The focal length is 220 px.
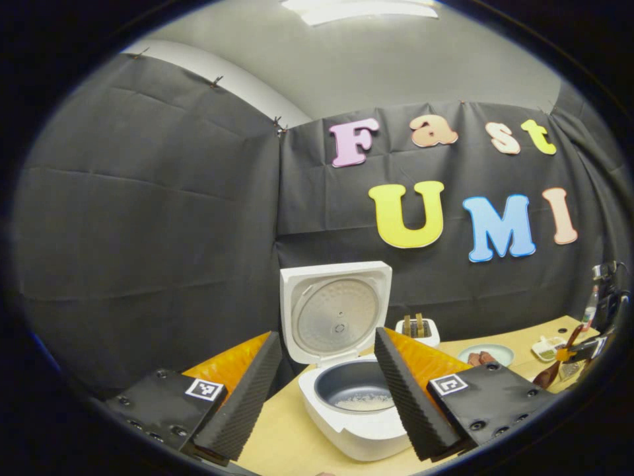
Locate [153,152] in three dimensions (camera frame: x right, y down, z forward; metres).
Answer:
(-0.640, -0.382, 0.570)

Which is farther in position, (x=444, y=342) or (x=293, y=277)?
(x=444, y=342)

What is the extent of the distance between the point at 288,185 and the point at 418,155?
2.569 feet

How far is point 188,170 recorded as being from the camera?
2.416 ft

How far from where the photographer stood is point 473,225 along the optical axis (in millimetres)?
744

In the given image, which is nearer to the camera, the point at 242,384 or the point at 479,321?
the point at 242,384

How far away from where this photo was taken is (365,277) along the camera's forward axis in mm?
449

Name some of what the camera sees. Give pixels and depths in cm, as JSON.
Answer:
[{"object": "open rice cooker", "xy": [353, 396], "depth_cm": 38.7}]

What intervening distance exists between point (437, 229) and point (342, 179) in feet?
1.888

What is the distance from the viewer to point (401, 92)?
1.957 meters

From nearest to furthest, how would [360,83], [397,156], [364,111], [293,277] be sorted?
[293,277]
[397,156]
[364,111]
[360,83]

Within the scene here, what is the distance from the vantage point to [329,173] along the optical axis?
114.3cm

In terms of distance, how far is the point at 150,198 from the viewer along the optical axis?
1.908 feet

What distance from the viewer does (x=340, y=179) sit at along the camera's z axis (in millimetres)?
1106

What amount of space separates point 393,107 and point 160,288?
1593 millimetres

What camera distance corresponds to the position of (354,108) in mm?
2534

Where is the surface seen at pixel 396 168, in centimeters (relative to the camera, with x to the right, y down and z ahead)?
(40.2, -40.0, 96.3)

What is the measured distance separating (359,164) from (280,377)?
1484 mm
